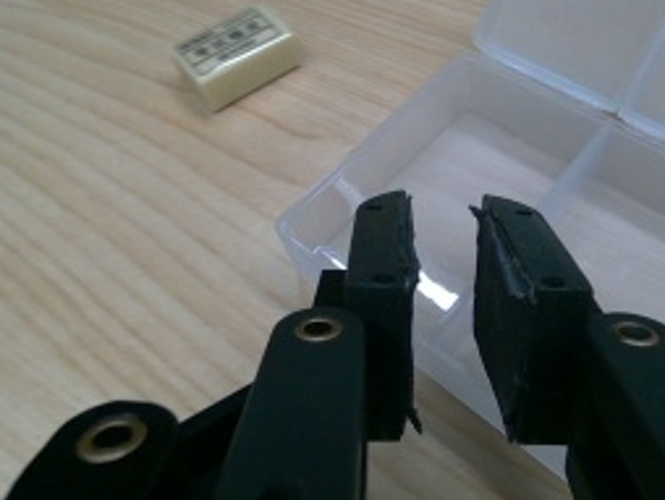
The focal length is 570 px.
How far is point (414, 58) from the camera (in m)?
0.179
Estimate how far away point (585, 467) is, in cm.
7.2
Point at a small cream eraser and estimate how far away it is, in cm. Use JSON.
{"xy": [244, 48], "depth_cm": 16.8}
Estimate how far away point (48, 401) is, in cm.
12.6
